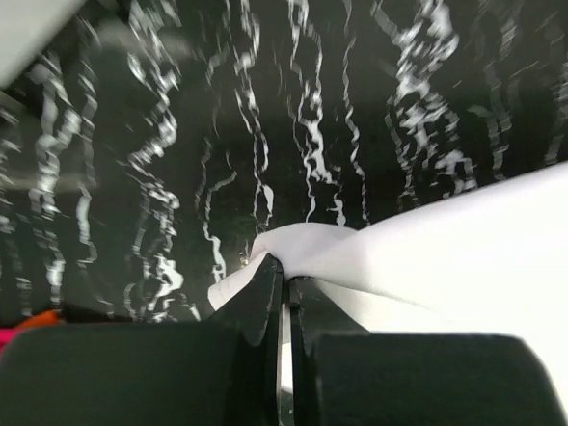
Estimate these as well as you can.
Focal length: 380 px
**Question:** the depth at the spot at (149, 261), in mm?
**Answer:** 389 mm.

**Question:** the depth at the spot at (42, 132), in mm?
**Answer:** 405 mm.

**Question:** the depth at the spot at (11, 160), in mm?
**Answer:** 408 mm.

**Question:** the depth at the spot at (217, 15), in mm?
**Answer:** 386 mm.

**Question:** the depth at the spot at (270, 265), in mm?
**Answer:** 130 mm.

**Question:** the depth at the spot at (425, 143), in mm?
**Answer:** 360 mm.

